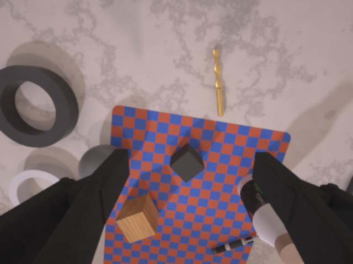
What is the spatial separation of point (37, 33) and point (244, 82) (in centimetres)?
28.7

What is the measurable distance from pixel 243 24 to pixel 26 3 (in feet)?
0.915

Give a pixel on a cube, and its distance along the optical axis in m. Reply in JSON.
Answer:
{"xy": [138, 218], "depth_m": 0.283}

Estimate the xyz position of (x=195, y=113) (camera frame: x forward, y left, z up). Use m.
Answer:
(0.280, -0.028, 0.028)

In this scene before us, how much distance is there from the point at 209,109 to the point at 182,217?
19.5 centimetres

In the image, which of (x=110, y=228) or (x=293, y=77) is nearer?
(x=293, y=77)

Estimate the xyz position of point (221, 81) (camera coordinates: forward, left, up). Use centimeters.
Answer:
(26.6, -6.3, 6.9)

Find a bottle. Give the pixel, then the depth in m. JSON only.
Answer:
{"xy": [267, 221], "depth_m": 0.223}

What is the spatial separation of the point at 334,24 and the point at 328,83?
7.3cm

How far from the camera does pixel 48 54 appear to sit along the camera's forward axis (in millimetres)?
262

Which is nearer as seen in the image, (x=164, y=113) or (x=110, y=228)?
(x=164, y=113)

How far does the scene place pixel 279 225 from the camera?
0.703 ft

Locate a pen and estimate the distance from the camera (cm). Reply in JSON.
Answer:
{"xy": [233, 244], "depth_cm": 33.8}

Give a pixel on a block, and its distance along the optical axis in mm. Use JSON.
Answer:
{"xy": [186, 163], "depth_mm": 265}

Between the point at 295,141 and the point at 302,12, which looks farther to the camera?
the point at 295,141

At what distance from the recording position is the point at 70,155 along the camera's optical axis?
306 millimetres

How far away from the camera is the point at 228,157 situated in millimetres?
298

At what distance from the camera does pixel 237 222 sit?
1.099 ft

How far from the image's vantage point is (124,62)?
0.262 metres

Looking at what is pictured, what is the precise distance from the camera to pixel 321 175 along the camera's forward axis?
0.303m

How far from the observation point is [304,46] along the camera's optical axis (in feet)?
0.817
